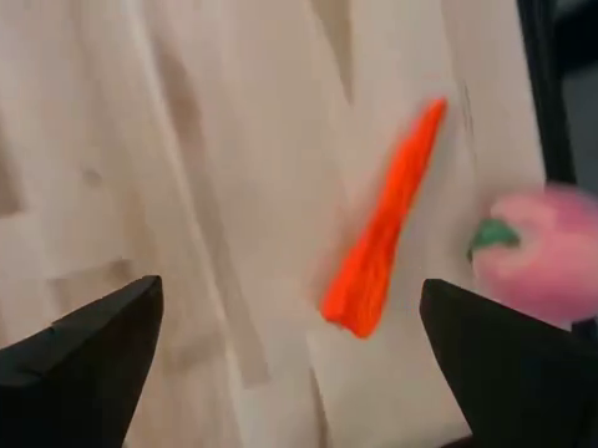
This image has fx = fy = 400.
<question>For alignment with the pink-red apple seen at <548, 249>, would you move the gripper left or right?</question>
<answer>right</answer>
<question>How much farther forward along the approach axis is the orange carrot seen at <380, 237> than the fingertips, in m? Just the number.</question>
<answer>0.135</answer>
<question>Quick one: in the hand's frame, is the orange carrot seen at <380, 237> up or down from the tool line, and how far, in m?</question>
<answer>down by 0.035</answer>
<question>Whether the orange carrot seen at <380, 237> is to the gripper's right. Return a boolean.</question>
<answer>true</answer>
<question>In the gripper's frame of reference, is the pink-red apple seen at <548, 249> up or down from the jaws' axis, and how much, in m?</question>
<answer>down by 0.032</answer>
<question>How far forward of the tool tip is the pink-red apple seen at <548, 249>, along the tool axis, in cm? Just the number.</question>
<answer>10.7</answer>
